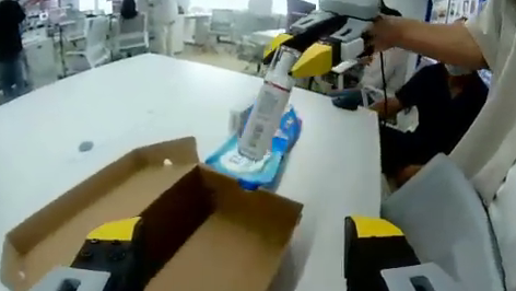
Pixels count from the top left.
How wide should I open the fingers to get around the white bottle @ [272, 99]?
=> Something like 2.9 centimeters.
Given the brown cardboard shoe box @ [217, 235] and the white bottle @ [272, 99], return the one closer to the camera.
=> Looks like the white bottle.
